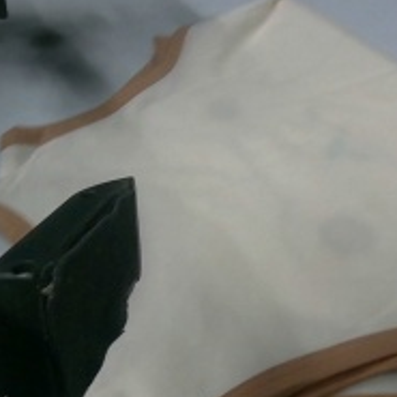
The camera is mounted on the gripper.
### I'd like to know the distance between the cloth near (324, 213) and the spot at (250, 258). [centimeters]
~4.0 cm

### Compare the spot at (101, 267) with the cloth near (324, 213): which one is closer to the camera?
the spot at (101, 267)

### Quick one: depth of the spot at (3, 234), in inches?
~9.7 in

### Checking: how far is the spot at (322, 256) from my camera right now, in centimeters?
~19.1 cm

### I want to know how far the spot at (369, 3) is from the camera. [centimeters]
~32.0 cm

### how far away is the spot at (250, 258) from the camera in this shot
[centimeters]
~19.9 cm

